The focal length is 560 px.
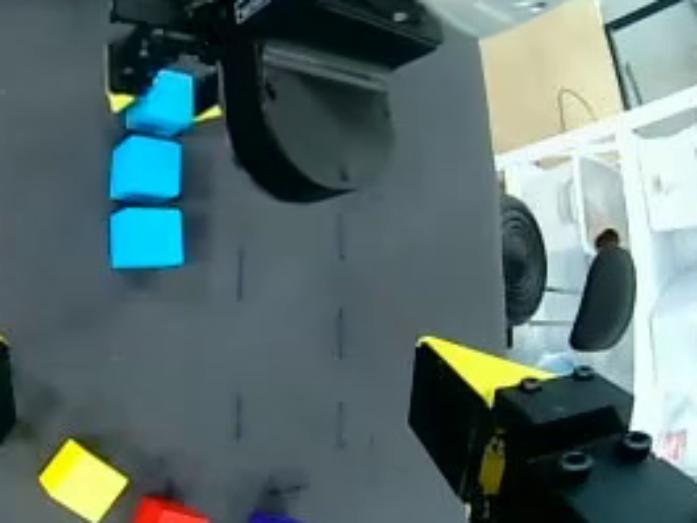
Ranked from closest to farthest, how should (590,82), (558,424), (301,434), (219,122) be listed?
1. (558,424)
2. (219,122)
3. (301,434)
4. (590,82)

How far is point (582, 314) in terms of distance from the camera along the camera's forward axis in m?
1.249

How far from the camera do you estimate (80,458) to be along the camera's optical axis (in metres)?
0.240

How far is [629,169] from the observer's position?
1.444 m

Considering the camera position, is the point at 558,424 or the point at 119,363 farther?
the point at 119,363

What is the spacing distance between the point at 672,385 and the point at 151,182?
4.913 feet

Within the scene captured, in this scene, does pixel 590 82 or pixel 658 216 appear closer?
pixel 658 216

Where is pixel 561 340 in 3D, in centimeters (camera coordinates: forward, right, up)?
(138.5, 56.4, -22.4)

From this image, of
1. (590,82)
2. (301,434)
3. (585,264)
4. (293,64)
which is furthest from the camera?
(590,82)

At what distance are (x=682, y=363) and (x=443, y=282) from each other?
1.186 meters

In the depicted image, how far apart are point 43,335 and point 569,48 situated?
118.71 inches

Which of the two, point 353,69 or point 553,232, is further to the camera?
point 553,232

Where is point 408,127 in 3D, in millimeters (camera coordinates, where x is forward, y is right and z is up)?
(471, 54, 114)

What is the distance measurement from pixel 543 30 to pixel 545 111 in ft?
1.643

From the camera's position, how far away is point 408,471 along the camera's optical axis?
0.436 metres

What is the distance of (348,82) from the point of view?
18.8 centimetres

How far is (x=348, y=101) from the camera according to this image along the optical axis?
0.615 ft

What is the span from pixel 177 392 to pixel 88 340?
0.062 metres

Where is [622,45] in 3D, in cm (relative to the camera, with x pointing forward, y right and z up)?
(319.9, 189.9, 129.6)

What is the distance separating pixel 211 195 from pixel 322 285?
103mm

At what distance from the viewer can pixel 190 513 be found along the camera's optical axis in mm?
283

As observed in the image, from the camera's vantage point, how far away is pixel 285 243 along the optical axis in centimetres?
37.1

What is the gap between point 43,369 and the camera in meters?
0.259
